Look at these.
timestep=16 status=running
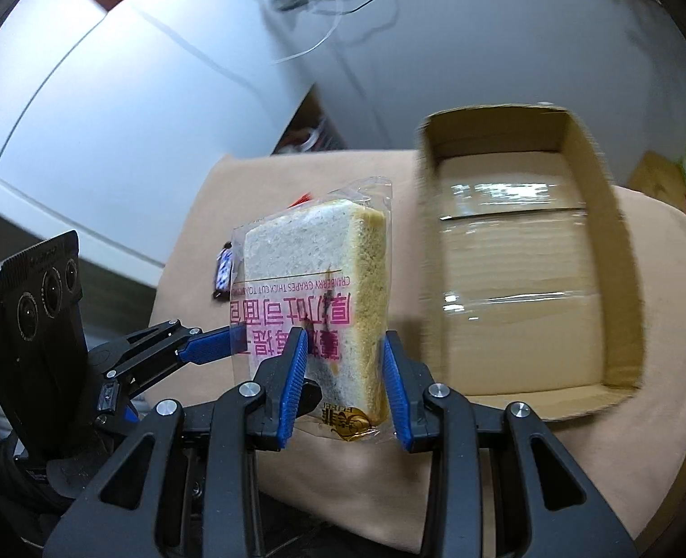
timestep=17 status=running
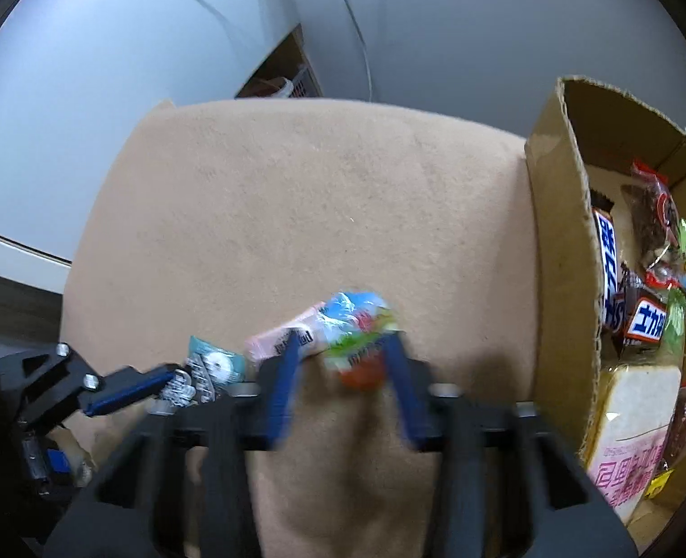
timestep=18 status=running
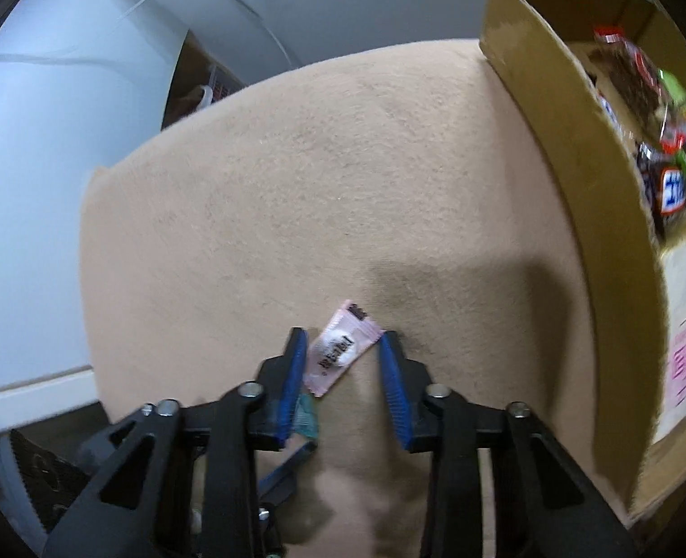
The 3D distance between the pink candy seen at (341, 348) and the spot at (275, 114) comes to 13.2 cm.
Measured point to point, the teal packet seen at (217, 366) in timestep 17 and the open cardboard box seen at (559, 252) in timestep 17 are 17.2 cm apart.
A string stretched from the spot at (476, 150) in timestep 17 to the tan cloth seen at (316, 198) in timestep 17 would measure 9.9 cm.
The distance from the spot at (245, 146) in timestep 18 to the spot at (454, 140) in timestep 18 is 11.3 cm.
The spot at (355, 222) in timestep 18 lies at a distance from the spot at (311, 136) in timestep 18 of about 5.2 cm.
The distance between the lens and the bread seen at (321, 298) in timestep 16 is 11.6 cm.
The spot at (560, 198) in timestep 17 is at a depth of 8.4 cm.
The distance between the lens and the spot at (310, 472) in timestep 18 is 14.5 cm.
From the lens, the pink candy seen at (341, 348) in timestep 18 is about 12.9 cm away.
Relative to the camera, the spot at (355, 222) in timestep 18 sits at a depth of 12.7 cm.
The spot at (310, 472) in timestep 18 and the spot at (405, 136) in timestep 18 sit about 19.9 cm from each other.
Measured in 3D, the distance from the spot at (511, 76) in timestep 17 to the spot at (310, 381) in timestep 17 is 61.3 cm.
